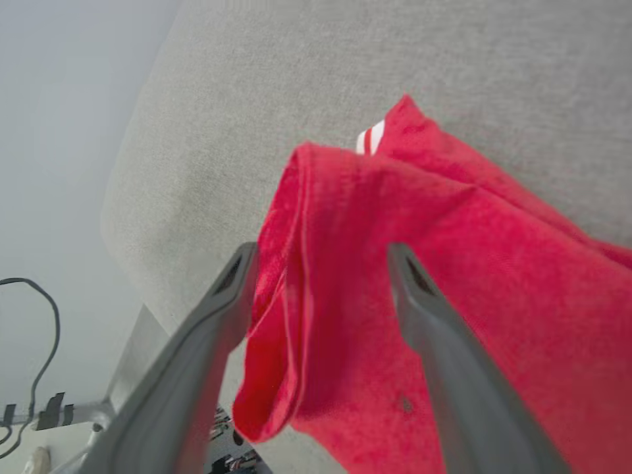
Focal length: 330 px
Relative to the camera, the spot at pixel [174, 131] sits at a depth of 35.1 centimetres.
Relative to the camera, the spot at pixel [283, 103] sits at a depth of 25.2 centimetres.
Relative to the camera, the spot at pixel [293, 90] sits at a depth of 24.9 centimetres.
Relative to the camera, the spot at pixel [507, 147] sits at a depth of 15.0 centimetres.
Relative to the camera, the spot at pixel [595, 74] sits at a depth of 13.5 centimetres.
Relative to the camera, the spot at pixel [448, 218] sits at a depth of 14.5 centimetres.
